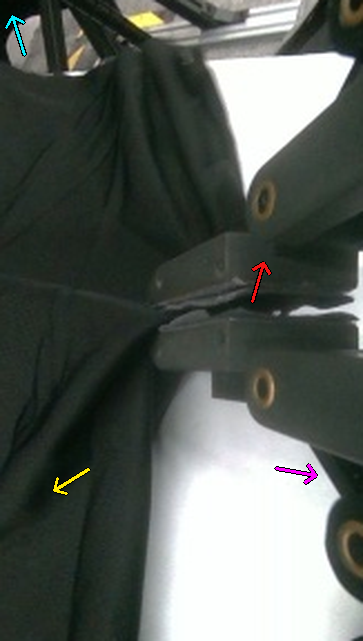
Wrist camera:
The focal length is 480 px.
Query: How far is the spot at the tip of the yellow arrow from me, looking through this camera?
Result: 0.115 meters
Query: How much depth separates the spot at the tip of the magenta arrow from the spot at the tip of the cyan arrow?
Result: 1.099 meters
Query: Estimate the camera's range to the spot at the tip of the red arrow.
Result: 0.074 meters
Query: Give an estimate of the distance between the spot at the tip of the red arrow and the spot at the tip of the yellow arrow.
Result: 0.079 meters
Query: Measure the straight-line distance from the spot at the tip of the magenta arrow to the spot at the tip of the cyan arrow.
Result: 1.408 meters
